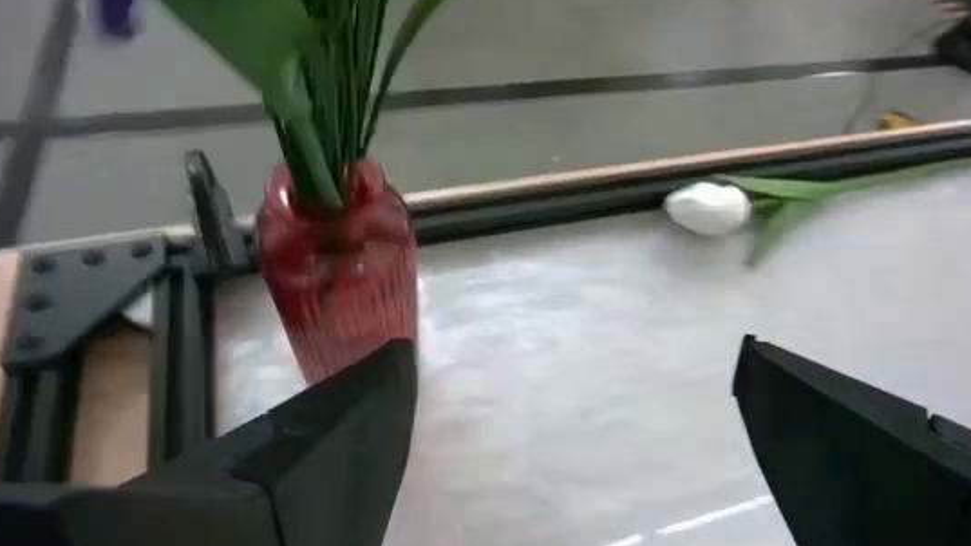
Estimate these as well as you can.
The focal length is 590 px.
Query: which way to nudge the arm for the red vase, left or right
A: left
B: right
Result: A
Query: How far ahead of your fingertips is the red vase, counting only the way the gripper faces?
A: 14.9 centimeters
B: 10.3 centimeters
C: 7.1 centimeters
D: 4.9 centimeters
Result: C
